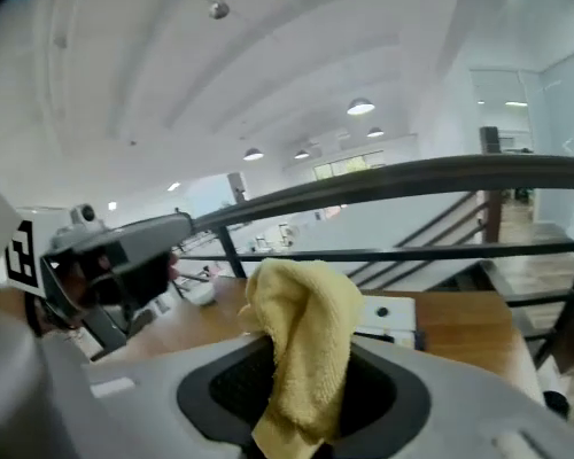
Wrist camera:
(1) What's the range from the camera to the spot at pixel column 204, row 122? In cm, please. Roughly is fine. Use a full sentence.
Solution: Seen from the camera, the spot at pixel column 204, row 122 lies at a depth of 419 cm.
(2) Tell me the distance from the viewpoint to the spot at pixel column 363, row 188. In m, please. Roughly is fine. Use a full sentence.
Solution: The range from the camera to the spot at pixel column 363, row 188 is 0.39 m.
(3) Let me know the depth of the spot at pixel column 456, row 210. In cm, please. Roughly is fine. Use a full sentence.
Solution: Measured from the camera, the spot at pixel column 456, row 210 is 125 cm away.
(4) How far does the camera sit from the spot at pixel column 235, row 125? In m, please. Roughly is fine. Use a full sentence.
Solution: The spot at pixel column 235, row 125 sits 4.76 m from the camera.
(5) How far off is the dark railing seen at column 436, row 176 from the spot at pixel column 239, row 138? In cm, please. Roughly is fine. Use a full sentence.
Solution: Taking depth into account, the spot at pixel column 239, row 138 and the dark railing seen at column 436, row 176 are 637 cm apart.
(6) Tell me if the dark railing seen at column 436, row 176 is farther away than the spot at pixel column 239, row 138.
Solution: No
